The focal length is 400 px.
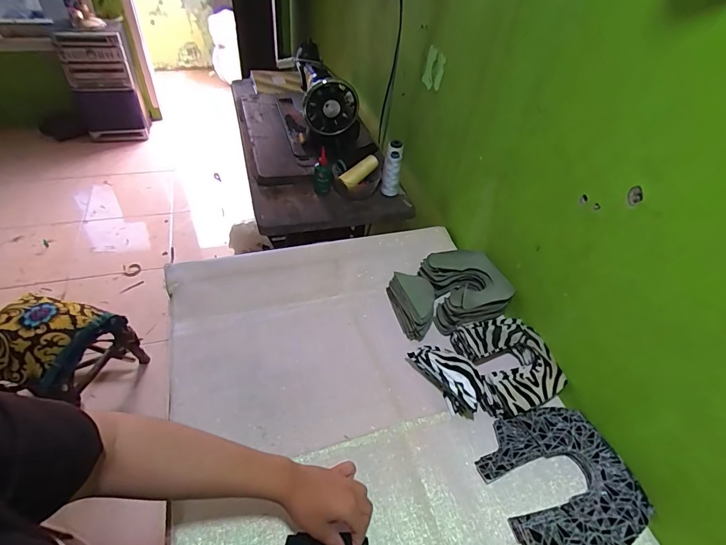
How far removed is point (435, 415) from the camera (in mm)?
623

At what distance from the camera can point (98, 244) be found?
2008 mm

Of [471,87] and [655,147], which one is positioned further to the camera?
[471,87]

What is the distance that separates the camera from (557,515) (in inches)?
20.08

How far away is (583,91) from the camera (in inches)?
21.59

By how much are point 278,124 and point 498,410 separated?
3.362 ft

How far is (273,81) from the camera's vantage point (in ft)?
4.992

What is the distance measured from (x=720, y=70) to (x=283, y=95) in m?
1.298

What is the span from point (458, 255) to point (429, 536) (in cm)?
49.1

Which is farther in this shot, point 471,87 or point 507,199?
point 471,87

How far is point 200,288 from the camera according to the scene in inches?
30.18

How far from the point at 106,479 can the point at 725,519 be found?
645 millimetres

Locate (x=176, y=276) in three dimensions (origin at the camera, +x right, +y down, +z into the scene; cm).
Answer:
(-36.1, 0.8, 76.9)

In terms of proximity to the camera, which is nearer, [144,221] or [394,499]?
[394,499]

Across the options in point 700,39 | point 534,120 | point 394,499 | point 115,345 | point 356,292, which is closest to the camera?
point 700,39

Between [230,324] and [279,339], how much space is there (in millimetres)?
97

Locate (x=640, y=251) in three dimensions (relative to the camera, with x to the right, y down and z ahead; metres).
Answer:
(0.346, -0.026, 0.496)

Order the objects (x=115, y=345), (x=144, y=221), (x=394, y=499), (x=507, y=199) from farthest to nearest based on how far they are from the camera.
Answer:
1. (x=144, y=221)
2. (x=115, y=345)
3. (x=507, y=199)
4. (x=394, y=499)

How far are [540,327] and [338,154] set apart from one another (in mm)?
691

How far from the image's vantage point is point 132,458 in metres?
0.358

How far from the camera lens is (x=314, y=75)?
3.590 feet

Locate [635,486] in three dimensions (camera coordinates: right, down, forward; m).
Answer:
(0.368, 0.289, 0.539)

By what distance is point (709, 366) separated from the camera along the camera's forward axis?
442mm
